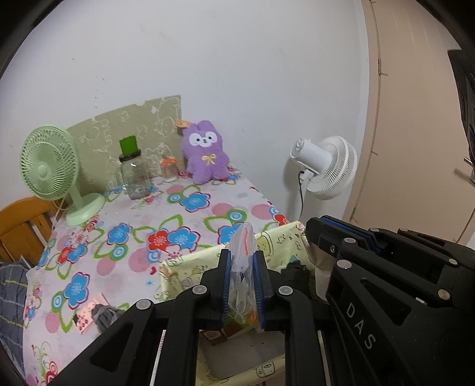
Which way across the photo must the green lid be dragged so that it reaches the purple plush bunny? Answer right or left. Right.
With the gripper camera view in mind, would the purple plush bunny be wider than 5.5 centimeters? Yes.
